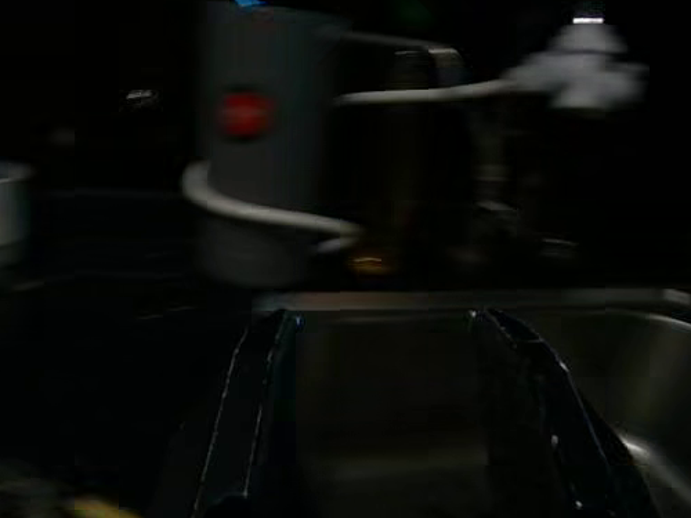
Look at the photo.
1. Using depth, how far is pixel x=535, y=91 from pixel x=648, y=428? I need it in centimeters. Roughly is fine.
45
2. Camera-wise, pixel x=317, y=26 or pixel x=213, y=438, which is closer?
pixel x=213, y=438
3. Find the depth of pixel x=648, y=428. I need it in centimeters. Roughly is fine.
66
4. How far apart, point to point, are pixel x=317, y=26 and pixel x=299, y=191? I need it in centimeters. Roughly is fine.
13
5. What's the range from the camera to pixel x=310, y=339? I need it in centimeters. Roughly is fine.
52
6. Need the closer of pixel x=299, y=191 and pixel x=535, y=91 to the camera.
pixel x=535, y=91
